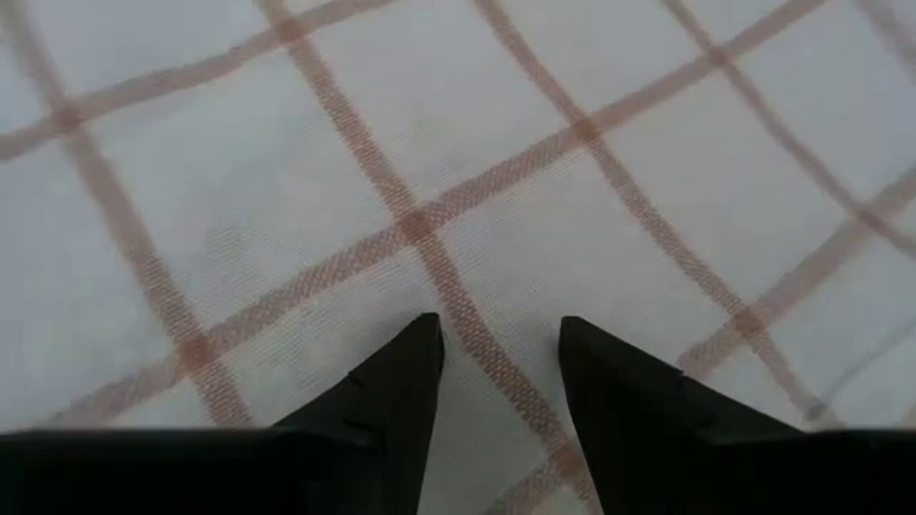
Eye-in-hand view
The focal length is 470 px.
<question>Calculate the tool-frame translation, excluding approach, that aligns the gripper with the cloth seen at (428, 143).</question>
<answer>1.9 centimetres to the left, 4.3 centimetres up</answer>
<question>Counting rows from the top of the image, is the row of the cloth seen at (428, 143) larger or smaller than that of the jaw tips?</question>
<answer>smaller</answer>
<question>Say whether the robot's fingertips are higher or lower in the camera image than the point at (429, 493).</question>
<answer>higher</answer>
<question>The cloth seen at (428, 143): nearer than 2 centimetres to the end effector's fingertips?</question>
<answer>no</answer>
